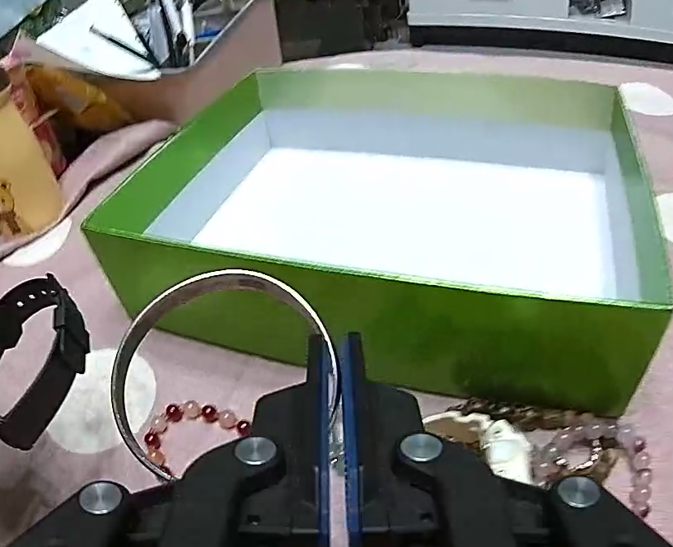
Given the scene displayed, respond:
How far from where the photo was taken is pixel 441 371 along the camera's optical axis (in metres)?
0.214

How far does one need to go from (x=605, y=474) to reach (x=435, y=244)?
0.557ft

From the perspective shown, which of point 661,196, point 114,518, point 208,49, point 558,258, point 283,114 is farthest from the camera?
point 208,49

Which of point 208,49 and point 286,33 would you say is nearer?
point 208,49

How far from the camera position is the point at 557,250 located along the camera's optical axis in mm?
281

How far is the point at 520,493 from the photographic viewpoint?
7.7 centimetres

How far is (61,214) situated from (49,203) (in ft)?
0.046

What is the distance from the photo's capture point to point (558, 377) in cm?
19.1

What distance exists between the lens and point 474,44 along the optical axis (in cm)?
171.0

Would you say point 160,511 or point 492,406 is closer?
point 160,511

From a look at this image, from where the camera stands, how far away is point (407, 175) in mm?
360

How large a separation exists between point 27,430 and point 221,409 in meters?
0.100

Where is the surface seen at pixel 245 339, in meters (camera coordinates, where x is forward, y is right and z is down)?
(0.250, -0.046, 0.034)

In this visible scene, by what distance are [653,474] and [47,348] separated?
335 mm

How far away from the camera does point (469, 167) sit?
0.356 meters

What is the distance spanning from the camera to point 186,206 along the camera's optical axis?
0.324m

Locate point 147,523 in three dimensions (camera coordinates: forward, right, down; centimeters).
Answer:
(7.1, -3.0, 4.1)

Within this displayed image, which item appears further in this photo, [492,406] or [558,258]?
[558,258]

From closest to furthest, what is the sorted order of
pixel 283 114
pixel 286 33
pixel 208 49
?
1. pixel 283 114
2. pixel 208 49
3. pixel 286 33

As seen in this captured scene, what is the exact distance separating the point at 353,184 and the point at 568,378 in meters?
0.219

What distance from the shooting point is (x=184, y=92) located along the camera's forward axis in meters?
0.446

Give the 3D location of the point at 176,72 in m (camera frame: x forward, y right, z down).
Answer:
(0.431, -0.150, -0.185)

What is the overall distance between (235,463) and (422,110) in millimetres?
315
